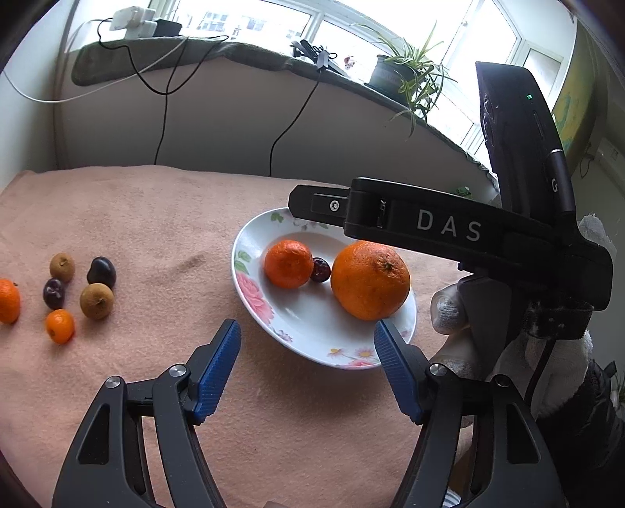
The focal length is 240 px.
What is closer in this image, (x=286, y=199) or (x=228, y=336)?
(x=228, y=336)

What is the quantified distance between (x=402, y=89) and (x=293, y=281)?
49.1 centimetres

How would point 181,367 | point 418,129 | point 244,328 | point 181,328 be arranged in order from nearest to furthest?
point 181,367 → point 181,328 → point 244,328 → point 418,129

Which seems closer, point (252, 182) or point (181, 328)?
point (181, 328)

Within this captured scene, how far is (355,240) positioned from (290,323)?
135 mm

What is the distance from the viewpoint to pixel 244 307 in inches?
7.43

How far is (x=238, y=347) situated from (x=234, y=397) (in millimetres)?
54

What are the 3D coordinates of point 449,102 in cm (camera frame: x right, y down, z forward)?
(102.4, -113.5, 123.1)

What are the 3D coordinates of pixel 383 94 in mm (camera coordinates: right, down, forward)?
(184, -405, 466)

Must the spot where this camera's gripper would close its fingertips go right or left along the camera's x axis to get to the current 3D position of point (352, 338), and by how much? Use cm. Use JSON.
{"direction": "right", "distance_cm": 3.7}

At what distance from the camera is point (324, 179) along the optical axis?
1.795 feet

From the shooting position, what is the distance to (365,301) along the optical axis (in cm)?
18.6

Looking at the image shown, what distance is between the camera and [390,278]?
0.609 feet

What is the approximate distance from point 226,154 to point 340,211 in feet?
1.306

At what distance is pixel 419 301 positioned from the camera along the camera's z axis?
0.892 feet

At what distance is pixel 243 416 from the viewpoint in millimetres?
127

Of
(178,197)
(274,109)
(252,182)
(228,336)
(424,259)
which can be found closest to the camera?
(228,336)

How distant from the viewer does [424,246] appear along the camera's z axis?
0.063 meters

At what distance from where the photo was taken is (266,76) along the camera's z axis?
33.3 cm

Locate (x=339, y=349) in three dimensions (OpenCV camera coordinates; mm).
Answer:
(24, 67, 169)

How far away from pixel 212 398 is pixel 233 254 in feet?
0.394

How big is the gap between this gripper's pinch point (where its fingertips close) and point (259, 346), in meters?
0.059

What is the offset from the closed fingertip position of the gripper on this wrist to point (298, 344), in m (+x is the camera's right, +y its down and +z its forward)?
(-0.006, 0.021, 0.021)

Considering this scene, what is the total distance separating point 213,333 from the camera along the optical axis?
163 millimetres

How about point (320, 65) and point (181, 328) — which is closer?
point (181, 328)

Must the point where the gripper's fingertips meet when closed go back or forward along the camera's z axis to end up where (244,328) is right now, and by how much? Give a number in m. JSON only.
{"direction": "forward", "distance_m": 0.045}
